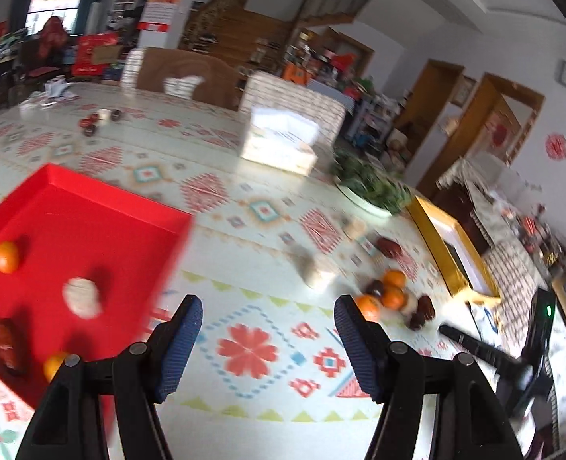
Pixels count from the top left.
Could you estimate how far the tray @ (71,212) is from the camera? 20.7 centimetres
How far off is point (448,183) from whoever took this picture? 165.9 centimetres
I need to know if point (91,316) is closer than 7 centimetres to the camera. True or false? false
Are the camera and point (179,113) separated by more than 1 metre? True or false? false
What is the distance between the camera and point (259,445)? 13.7 centimetres
